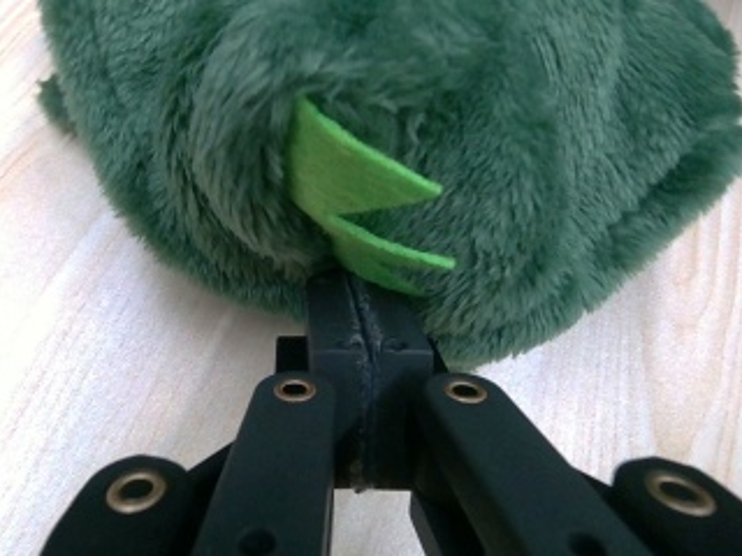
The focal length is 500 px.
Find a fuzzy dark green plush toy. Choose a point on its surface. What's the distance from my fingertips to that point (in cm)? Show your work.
Where the fingertips would meet: at (349, 306), depth ≈ 11.2 cm
Fuzzy dark green plush toy: at (476, 147), depth ≈ 9.0 cm
Forward = object depth - fingertip depth = 9.0 - 11.2 = -2.2 cm
Right of the fingertips ≈ 2.1 cm
Down from the fingertips ≈ -3.0 cm
Straight-line distance = sqrt(forward^2 + right^2 + down^2) = sqrt((-2.2)^2 + 2.1^2 + (-3.0)^2) = 4.3 cm
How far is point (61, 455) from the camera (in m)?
0.11
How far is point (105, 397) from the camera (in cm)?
11.7
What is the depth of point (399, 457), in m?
0.08
